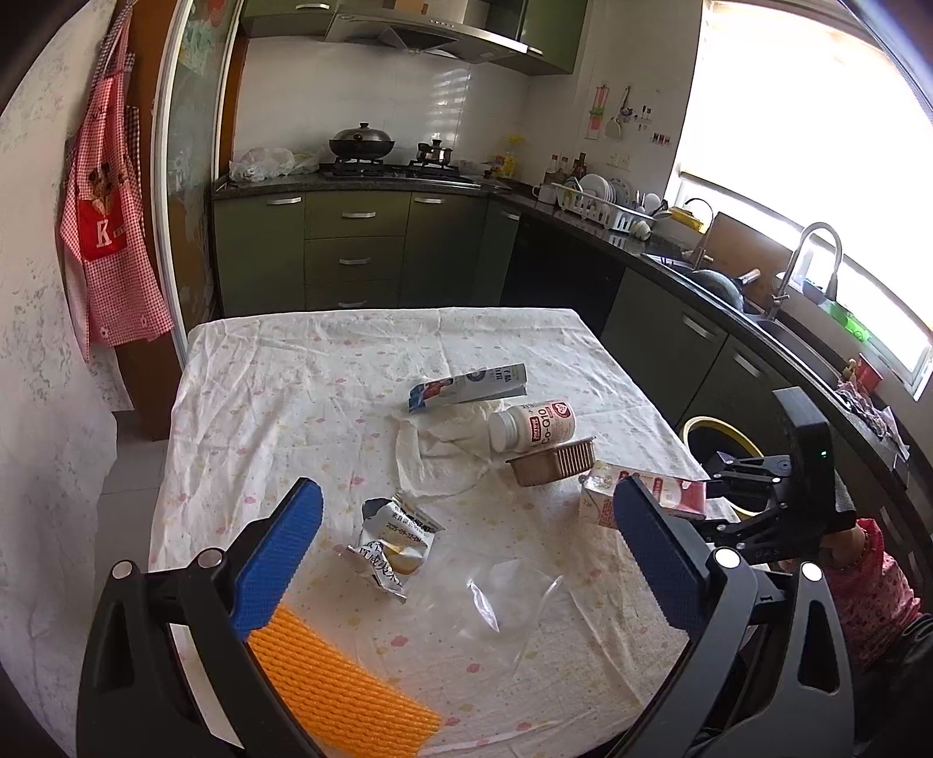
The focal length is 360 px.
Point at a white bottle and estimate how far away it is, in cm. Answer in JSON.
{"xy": [523, 427], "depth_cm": 33.4}
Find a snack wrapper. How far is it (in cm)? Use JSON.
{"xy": [396, 535], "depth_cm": 23.8}
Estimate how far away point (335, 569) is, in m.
0.23
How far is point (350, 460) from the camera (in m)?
0.31
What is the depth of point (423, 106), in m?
1.56
